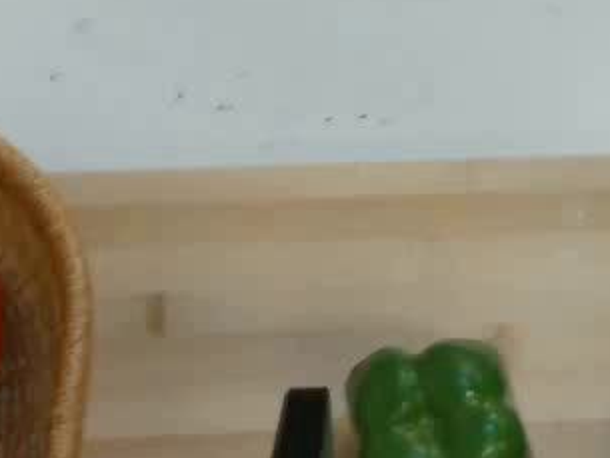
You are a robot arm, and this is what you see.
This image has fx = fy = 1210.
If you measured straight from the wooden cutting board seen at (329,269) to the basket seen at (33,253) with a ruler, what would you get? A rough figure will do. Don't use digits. thirteen centimetres
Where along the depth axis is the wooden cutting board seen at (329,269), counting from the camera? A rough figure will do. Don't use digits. fifty-three centimetres
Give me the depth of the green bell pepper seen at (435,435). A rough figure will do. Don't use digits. forty-one centimetres
